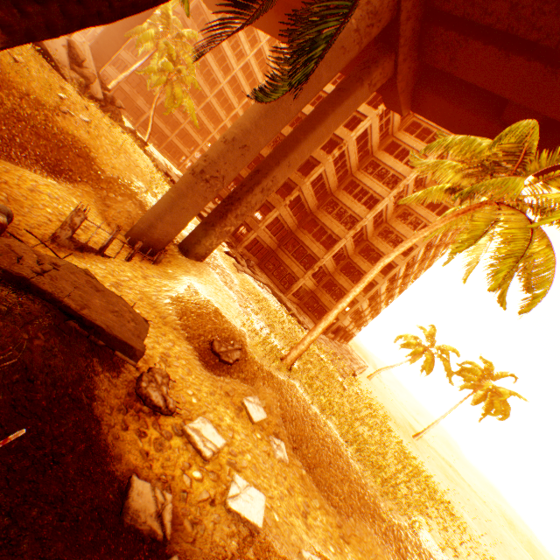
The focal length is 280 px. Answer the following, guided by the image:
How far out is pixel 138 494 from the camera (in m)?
4.44

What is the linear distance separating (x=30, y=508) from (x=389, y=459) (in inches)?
657

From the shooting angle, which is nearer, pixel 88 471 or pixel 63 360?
pixel 88 471

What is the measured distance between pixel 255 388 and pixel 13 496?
25.0 ft

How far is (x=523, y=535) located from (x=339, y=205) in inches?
2583

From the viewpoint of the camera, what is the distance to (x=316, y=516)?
8.14 metres

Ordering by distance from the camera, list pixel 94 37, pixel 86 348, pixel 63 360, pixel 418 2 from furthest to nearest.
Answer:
1. pixel 94 37
2. pixel 418 2
3. pixel 86 348
4. pixel 63 360

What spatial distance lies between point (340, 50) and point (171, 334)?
13870 mm

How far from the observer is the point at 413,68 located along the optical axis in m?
16.0

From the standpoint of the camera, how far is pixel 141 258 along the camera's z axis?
12.9 meters

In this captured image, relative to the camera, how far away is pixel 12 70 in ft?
37.5

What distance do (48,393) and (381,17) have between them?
17.7 m

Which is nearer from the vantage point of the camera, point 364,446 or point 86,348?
point 86,348

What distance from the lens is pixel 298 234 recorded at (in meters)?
31.1

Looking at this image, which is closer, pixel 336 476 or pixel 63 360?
pixel 63 360

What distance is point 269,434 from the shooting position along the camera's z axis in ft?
30.9

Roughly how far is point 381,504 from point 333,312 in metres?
7.23

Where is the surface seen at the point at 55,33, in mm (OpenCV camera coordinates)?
(-2259, -2479, 2818)

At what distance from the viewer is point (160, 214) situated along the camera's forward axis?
12711mm

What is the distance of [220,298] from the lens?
543 inches

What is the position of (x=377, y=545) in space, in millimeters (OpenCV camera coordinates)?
(3117, 8484, 8945)

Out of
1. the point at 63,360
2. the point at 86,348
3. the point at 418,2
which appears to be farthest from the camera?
the point at 418,2

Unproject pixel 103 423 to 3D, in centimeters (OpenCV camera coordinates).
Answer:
(-312, 253, 496)
